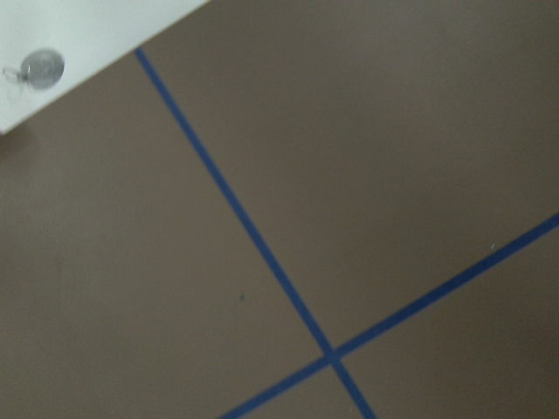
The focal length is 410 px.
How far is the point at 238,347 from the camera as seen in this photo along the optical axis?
1.280 ft

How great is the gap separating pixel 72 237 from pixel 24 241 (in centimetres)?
5.6

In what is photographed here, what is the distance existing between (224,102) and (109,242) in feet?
0.622

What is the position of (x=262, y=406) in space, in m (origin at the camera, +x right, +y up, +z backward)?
(-0.016, -0.183, -0.380)

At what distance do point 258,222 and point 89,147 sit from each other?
0.674ft

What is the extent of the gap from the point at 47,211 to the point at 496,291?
458 millimetres

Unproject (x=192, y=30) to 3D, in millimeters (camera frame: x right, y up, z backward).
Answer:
(-96, 200, -448)

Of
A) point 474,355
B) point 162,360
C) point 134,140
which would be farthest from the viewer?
point 134,140

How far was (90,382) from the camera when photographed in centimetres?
40.4

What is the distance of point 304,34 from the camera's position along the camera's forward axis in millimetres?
430

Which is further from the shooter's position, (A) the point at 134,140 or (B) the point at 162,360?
(A) the point at 134,140

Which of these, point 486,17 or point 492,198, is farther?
point 486,17

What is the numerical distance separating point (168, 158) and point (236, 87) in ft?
0.341

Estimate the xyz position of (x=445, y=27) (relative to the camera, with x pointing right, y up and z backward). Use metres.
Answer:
(0.168, 0.187, -0.412)

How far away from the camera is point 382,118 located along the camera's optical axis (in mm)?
405

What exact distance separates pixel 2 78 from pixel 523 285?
0.708 meters

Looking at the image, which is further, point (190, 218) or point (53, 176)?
point (53, 176)

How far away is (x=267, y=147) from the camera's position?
1.364 ft

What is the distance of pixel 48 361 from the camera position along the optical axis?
412 mm

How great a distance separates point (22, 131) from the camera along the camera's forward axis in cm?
45.5

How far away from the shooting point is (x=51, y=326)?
0.417 metres

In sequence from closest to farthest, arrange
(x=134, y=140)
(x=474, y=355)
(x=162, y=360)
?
(x=474, y=355) → (x=162, y=360) → (x=134, y=140)

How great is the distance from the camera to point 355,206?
39.5 cm
